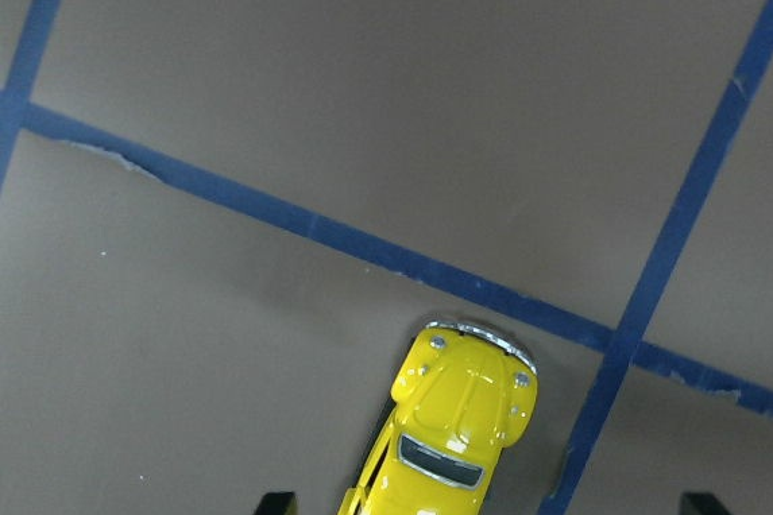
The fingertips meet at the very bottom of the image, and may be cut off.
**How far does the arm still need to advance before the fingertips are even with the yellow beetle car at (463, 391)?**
0.037 m

